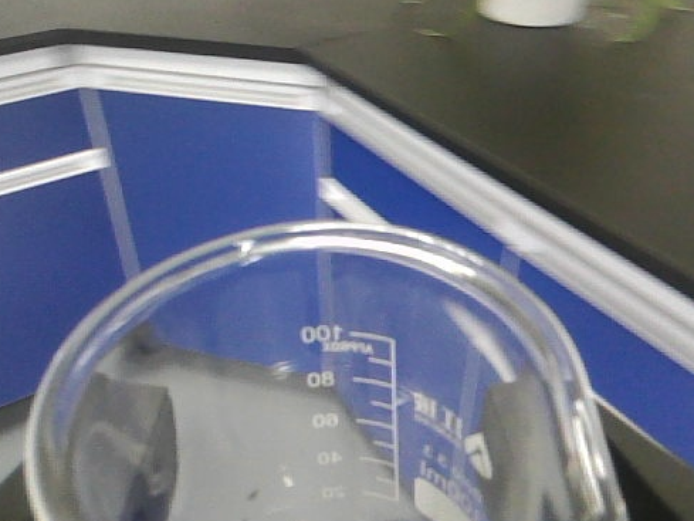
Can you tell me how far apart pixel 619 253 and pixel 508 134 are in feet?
0.672

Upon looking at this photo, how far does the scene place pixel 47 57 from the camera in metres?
1.027

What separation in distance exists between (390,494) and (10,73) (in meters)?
1.057

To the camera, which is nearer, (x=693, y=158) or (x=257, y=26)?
(x=693, y=158)

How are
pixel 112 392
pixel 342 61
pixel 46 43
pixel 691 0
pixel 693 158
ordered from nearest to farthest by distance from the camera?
1. pixel 112 392
2. pixel 693 158
3. pixel 342 61
4. pixel 46 43
5. pixel 691 0

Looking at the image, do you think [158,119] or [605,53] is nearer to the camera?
[605,53]

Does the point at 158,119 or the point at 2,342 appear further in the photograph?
the point at 2,342

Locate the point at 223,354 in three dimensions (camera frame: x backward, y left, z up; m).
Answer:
(-0.129, 0.023, -0.017)

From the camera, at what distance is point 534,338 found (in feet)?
0.359

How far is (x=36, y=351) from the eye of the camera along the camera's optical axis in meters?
1.292

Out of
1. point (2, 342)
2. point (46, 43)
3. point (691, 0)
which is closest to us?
point (46, 43)

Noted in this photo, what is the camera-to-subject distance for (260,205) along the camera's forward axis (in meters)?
1.150

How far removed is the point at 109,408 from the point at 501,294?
0.208ft

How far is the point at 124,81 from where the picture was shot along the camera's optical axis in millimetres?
1065

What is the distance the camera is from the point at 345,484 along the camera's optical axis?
0.440 ft

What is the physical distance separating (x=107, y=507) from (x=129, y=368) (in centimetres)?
2.2

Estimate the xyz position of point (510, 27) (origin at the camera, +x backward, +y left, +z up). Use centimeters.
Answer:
(-102.2, -23.6, 33.8)

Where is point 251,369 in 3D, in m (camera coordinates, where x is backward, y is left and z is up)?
(-0.132, 0.018, -0.021)

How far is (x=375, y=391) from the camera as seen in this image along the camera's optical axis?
13.3cm

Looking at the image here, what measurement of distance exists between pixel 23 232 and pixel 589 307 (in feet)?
2.965

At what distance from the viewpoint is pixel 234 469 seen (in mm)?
125

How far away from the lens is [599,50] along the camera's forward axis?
0.944 meters

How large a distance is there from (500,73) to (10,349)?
0.965 metres
